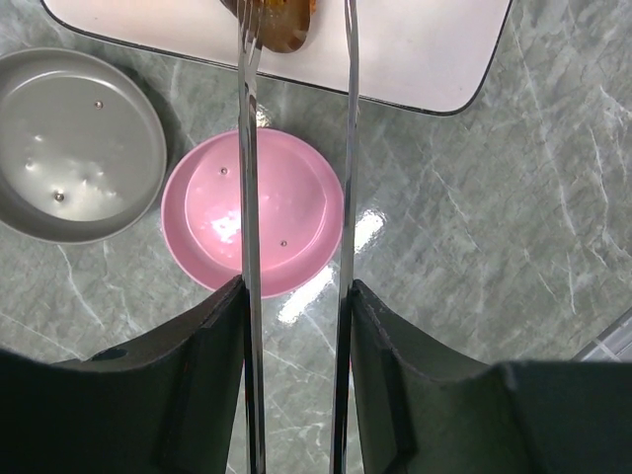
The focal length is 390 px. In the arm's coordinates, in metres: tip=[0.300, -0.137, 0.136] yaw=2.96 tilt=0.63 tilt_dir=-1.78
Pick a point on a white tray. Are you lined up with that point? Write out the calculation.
White tray: at (427, 49)
Going straight down, the gripper lands at: (303, 221)
Offset right in the image ≈ 0.074 m
Offset up in the image ≈ 0.108 m
Image right, in the arm's axes = (cos(yaw), sin(yaw)) = (cos(2.96), sin(2.96)) = (-0.984, 0.181)
Image up, in the arm's axes = (-sin(yaw), cos(yaw)) = (-0.181, -0.984)
Move = offset right × image right + offset up × image up = 0.074 × (-0.984, 0.181) + 0.108 × (-0.181, -0.984) = (-0.092, -0.093) m
New position = tip + move = (0.300, -0.137) + (-0.092, -0.093) = (0.208, -0.230) m
Distance to move = √((-0.092)² + (-0.093)²) = 0.131 m
Lined up (within 0.02 m)? 0.131 ≥ 0.02, so no
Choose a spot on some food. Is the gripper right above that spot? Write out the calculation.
Food: at (286, 17)
Going straight down, the gripper lands at: (303, 221)
Offset right in the image ≈ -0.010 m
Offset up in the image ≈ 0.118 m
Image right, in the arm's axes = (cos(yaw), sin(yaw)) = (cos(2.96), sin(2.96)) = (-0.984, 0.181)
Image up, in the arm's axes = (-sin(yaw), cos(yaw)) = (-0.181, -0.984)
Move = offset right × image right + offset up × image up = -0.010 × (-0.984, 0.181) + 0.118 × (-0.181, -0.984) = (-0.012, -0.118) m
New position = tip + move = (0.300, -0.137) + (-0.012, -0.118) = (0.288, -0.255) m
Distance to move = √((-0.012)² + (-0.118)²) = 0.119 m
Lined up (within 0.02 m)? 0.119 ≥ 0.02, so no
